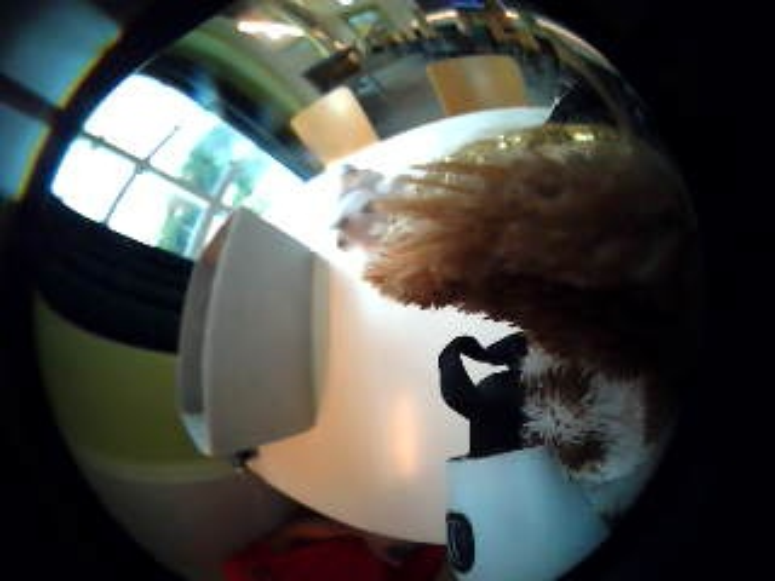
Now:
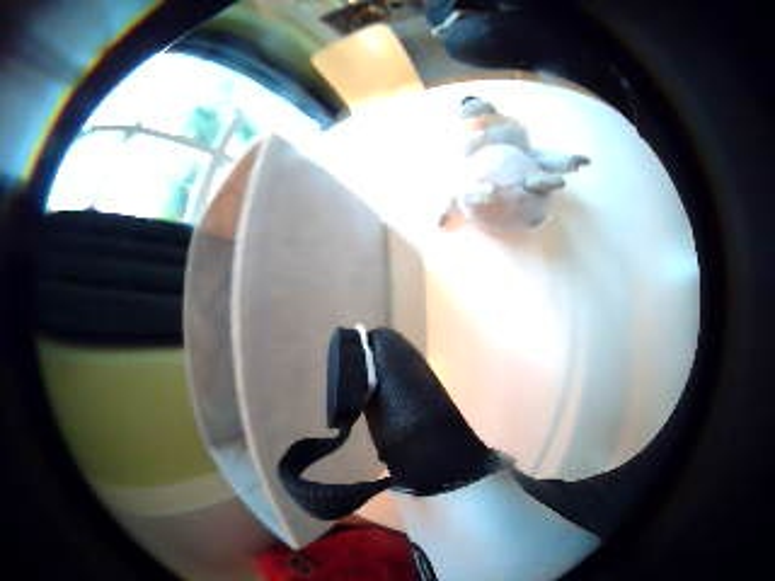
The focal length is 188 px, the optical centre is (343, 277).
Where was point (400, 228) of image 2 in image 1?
[323, 248]
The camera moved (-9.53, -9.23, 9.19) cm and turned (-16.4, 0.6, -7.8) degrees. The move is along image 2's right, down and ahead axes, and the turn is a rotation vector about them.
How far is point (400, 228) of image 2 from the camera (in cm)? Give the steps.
Match in image 1: (323, 248)
Lens distortion: small
Without the rotation = (323, 248) rotated by (16.4, -0.6, 7.8) degrees = (327, 186)
Disparity in x = 327 − 400 = -73 px
Pixels from centre = 327 − 343 = -16 px
Depth = (focal length × move right − pixels from centre × move ahead) ÷ disparity = (188 × (-9.53) − (-16) × 9.19) ÷ (-73) = (-1791.64 − (-147.04)) ÷ (-73) = -1644.6 ÷ (-73) = 22.5 cm
